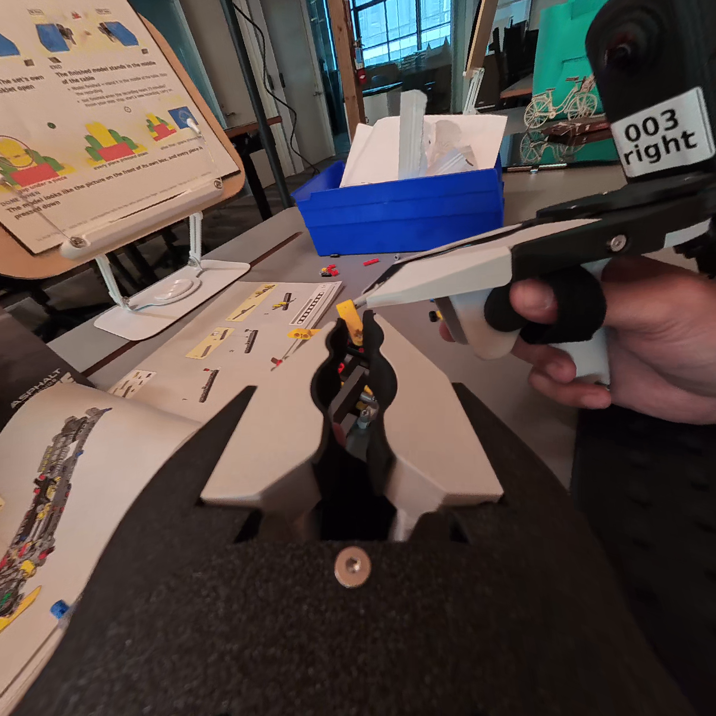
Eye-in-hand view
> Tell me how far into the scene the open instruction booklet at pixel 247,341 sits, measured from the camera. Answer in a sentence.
The camera is separated from the open instruction booklet at pixel 247,341 by 35.9 cm.
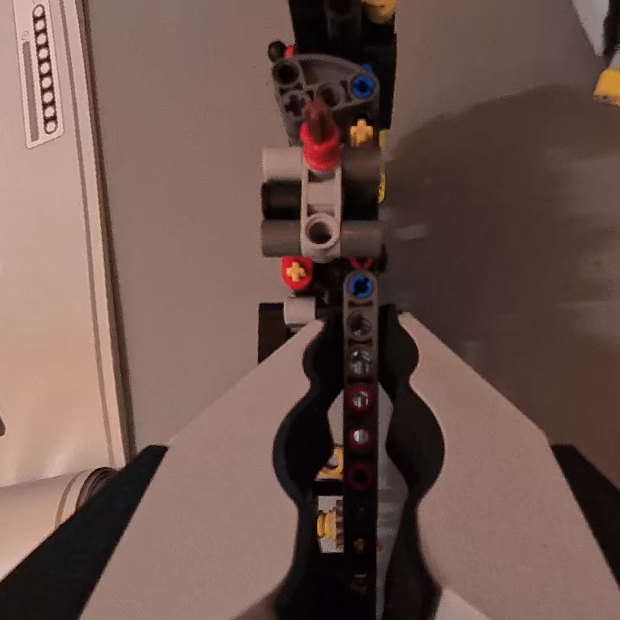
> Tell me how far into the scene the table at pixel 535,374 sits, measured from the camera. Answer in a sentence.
The camera is separated from the table at pixel 535,374 by 19.1 cm.
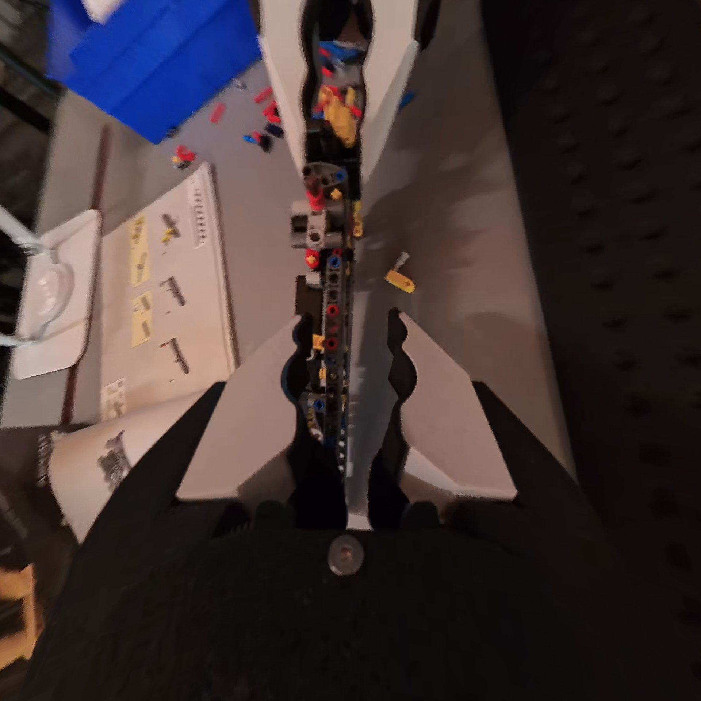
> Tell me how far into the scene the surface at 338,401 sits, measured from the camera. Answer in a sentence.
The camera is separated from the surface at 338,401 by 14.6 cm.
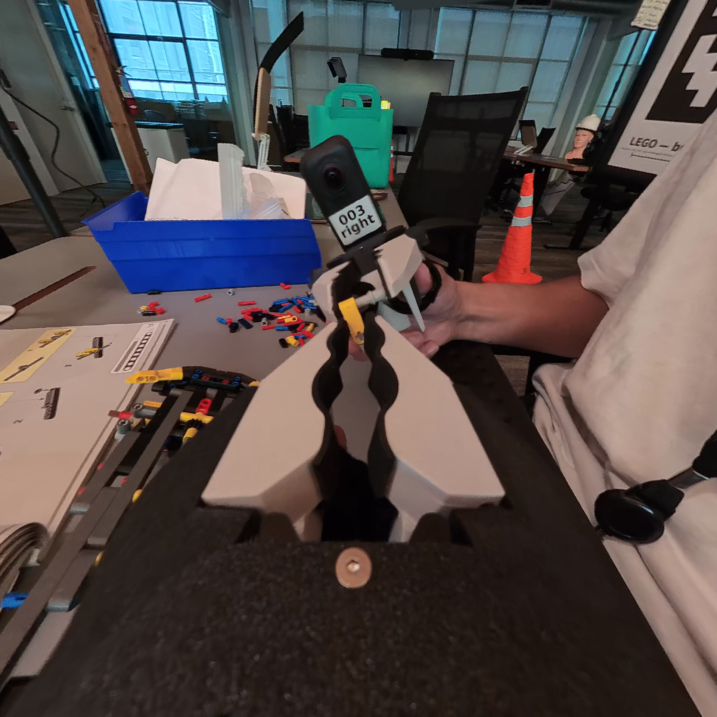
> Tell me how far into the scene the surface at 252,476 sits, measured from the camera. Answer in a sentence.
The camera is separated from the surface at 252,476 by 6.8 cm.
